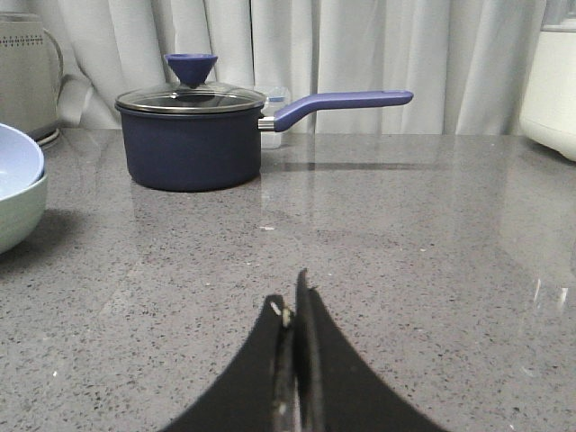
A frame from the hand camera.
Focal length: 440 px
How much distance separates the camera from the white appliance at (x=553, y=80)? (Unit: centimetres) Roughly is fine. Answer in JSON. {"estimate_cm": 58}
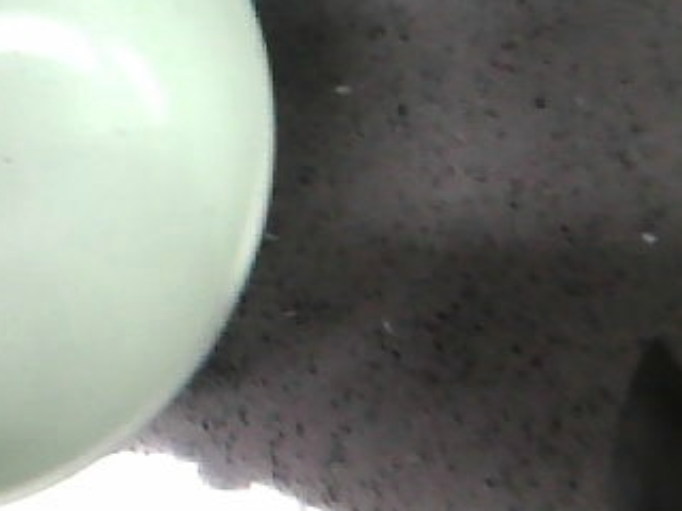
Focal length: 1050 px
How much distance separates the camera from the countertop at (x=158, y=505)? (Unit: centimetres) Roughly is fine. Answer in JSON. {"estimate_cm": 24}
